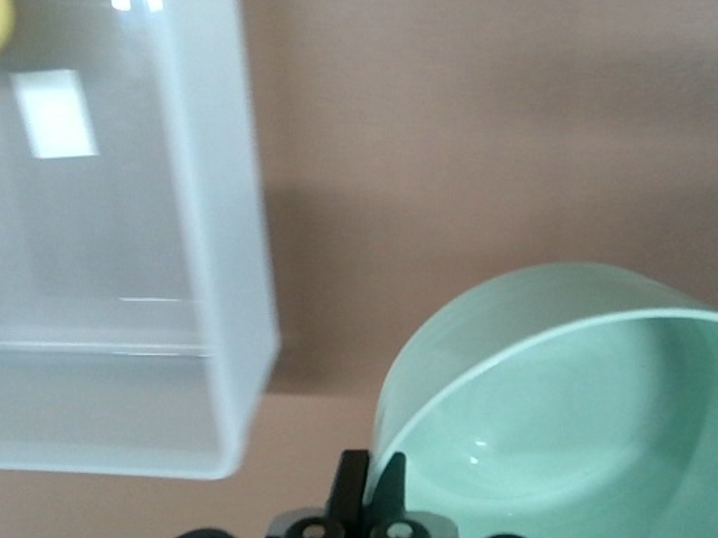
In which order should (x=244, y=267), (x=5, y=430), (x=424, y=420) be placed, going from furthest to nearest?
1. (x=5, y=430)
2. (x=244, y=267)
3. (x=424, y=420)

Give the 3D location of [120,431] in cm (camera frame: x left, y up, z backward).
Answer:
(12.2, -8.4, -31.8)

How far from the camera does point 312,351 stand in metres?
0.37

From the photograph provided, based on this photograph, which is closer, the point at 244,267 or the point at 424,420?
the point at 424,420

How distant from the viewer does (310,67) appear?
0.31 meters

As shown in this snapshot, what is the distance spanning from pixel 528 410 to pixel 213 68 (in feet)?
0.63

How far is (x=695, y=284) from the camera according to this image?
0.32 metres

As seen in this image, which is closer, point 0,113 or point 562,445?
point 562,445

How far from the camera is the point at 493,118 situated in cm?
30.4

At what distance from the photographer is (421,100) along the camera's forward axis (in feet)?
1.01

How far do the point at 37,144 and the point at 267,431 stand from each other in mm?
218

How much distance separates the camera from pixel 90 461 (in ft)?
0.98

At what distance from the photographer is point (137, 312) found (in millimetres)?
380

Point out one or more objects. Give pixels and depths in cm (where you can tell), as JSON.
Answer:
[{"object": "pale mint-green bowl", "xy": [638, 420], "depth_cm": 18.4}, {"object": "clear bin", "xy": [227, 236]}]

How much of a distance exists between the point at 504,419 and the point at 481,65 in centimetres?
18.5

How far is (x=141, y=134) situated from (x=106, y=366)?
5.68 inches

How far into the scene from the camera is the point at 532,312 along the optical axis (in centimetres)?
13.4

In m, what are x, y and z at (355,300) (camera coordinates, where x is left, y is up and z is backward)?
(0.001, -0.018, -0.354)
